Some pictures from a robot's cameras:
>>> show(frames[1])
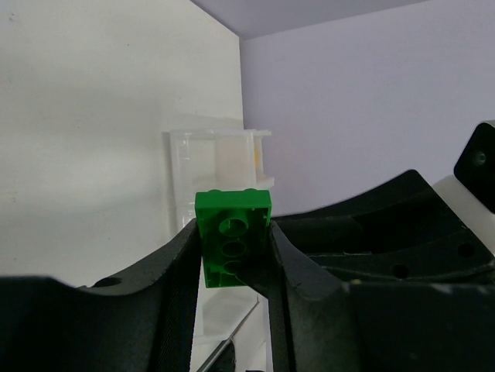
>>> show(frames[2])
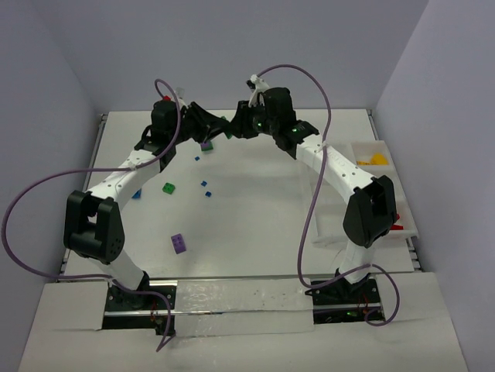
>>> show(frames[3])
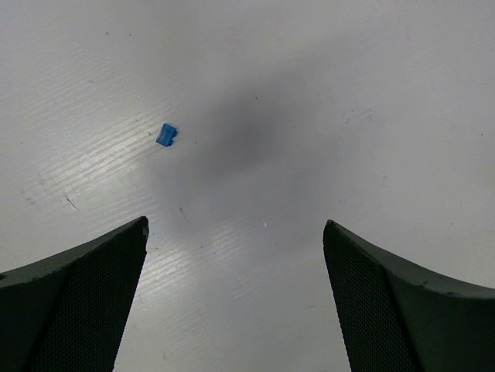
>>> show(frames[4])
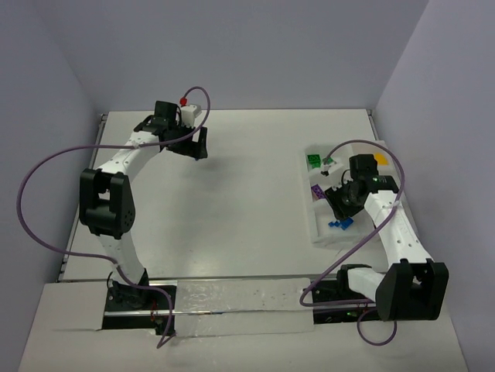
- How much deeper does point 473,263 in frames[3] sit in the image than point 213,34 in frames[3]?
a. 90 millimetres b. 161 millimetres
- a
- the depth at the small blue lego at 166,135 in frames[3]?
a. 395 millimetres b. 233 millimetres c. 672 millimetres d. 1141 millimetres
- b
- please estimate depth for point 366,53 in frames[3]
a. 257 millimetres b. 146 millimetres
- a
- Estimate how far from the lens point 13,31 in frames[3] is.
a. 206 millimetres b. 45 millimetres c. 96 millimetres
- a
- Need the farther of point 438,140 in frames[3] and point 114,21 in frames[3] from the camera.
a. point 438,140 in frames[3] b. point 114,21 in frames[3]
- a
